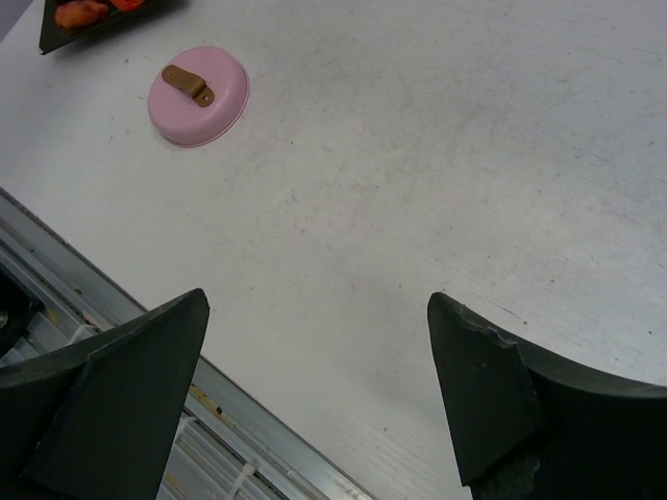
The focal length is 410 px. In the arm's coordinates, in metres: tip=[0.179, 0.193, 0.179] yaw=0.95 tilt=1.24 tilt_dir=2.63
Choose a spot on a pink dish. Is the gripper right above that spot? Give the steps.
Pink dish: at (191, 125)
Spot straight below the gripper: (393, 351)
Offset right in the image: about -0.186 m
Offset up in the image: about 0.216 m
Image right, in the arm's axes = (cos(yaw), sin(yaw)) = (cos(0.95), sin(0.95)) = (0.582, 0.813)
Image up, in the arm's axes = (-sin(yaw), cos(yaw)) = (-0.813, 0.582)
Move = offset right * image right + offset up * image up = -0.186 * (0.582, 0.813) + 0.216 * (-0.813, 0.582) = (-0.284, -0.026) m
Target = tip + move = (0.179, 0.193) + (-0.284, -0.026) = (-0.105, 0.167) m
Distance to move = sqrt((-0.284)^2 + (-0.026)^2) = 0.285 m
Lined up (within 0.02 m)? 0.285 >= 0.02, so no
